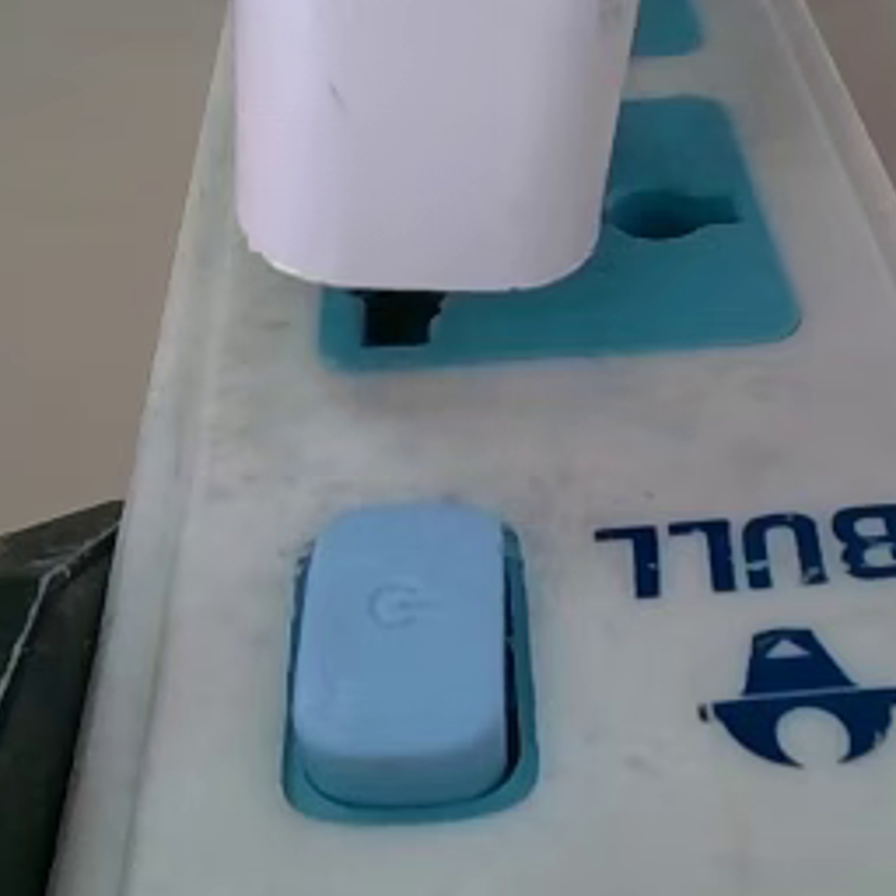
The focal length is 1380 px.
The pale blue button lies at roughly 6.9 centimetres from the camera.
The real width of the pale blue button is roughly 1.1 centimetres.
